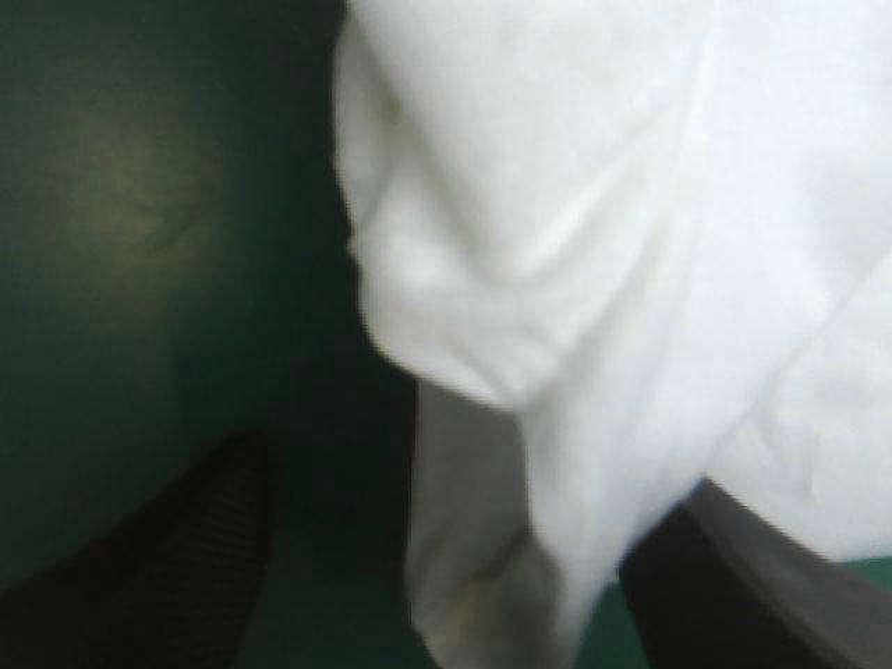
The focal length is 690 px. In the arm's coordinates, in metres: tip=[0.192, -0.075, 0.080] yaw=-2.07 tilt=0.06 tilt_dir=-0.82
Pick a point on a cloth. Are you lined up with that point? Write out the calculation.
Cloth: at (620, 205)
Spot straight below the gripper: (449, 481)
Offset right in the image ≈ 0.018 m
Offset up in the image ≈ 0.052 m
Image right, in the arm's axes = (cos(yaw), sin(yaw)) = (cos(-2.07), sin(-2.07)) = (-0.479, -0.878)
Image up, in the arm's axes = (-sin(yaw), cos(yaw)) = (0.878, -0.479)
Move = offset right × image right + offset up × image up = 0.018 × (-0.479, -0.878) + 0.052 × (0.878, -0.479) = (0.037, -0.041) m
New position = tip + move = (0.192, -0.075) + (0.037, -0.041) = (0.229, -0.116) m
Distance to move = √(0.037² + (-0.041)²) = 0.055 m
Lined up (within 0.02 m)? 0.055 ≥ 0.02, so no
